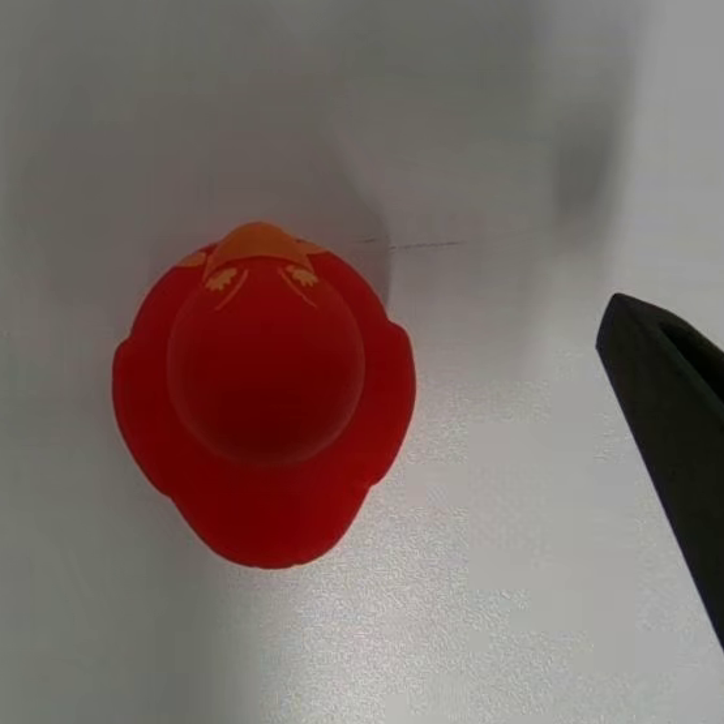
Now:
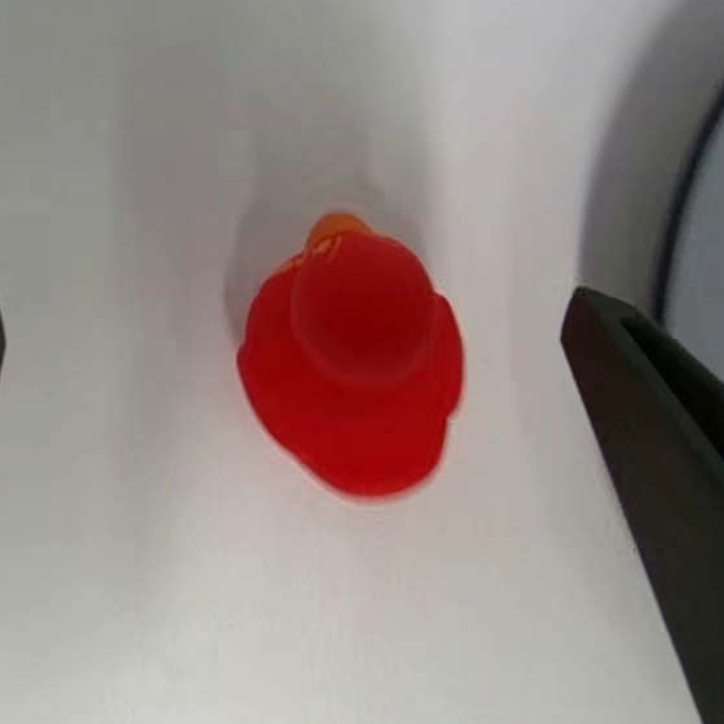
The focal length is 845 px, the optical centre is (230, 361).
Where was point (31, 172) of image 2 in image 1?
out of view
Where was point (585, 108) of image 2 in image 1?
out of view
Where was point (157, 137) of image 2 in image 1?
out of view
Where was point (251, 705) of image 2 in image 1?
out of view
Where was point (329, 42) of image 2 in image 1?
out of view
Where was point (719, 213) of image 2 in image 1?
out of view
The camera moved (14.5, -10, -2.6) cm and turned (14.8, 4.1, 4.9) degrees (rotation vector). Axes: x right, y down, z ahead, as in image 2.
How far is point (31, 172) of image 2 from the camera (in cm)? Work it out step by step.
Match in image 1: out of view, so can't triangulate
Depth ~ 18.6 cm
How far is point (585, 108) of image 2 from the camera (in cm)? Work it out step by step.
Match in image 1: out of view, so can't triangulate
Depth ~ 19.9 cm
